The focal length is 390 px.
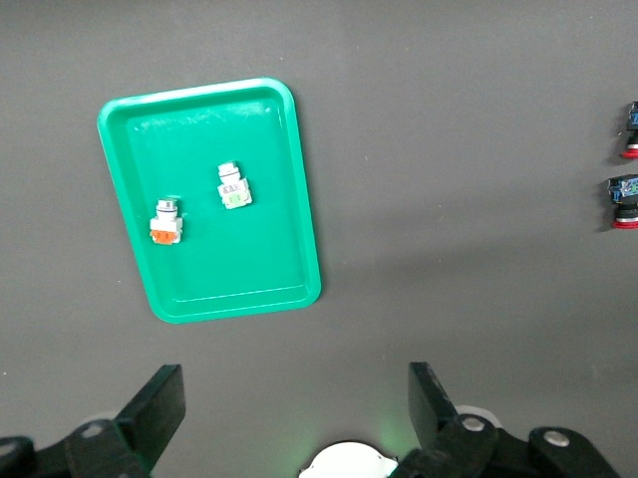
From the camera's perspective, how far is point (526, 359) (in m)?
0.658

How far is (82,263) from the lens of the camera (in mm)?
595

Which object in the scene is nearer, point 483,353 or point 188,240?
point 188,240

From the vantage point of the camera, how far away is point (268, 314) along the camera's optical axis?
2.055 feet

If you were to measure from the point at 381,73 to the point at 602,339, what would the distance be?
1.875 ft

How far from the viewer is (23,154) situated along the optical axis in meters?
0.545

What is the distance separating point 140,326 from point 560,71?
2.407ft

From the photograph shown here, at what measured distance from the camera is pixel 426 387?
129 mm

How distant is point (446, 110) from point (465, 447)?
0.517 m

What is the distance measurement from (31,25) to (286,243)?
43.8 cm

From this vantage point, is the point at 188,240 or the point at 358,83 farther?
the point at 188,240

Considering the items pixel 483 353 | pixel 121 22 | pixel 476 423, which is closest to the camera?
pixel 476 423

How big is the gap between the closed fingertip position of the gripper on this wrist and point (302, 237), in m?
0.406

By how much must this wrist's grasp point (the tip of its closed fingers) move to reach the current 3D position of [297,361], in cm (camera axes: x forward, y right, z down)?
(49.0, -3.1, 13.9)

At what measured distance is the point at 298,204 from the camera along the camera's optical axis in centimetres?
54.6

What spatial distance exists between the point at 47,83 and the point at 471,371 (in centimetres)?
78.1

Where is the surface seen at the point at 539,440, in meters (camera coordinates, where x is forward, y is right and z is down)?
(0.098, 0.056, 0.051)

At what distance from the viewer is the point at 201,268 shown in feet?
1.966

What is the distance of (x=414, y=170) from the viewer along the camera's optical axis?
560 mm

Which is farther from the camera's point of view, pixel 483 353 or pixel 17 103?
pixel 483 353

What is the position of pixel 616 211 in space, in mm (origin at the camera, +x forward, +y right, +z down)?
(572, 440, -47)

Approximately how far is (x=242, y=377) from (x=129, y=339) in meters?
0.199

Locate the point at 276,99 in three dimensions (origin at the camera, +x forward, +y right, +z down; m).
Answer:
(0.518, -0.061, -0.194)

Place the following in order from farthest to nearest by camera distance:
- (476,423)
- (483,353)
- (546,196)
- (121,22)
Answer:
(483,353), (546,196), (121,22), (476,423)

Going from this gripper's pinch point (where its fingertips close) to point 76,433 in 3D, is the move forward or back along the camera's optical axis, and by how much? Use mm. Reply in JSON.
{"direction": "back", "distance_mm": 59}

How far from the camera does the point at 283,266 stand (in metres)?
0.600

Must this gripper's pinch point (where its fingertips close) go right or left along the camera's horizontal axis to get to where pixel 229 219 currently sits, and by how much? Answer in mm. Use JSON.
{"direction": "left", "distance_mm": 127}
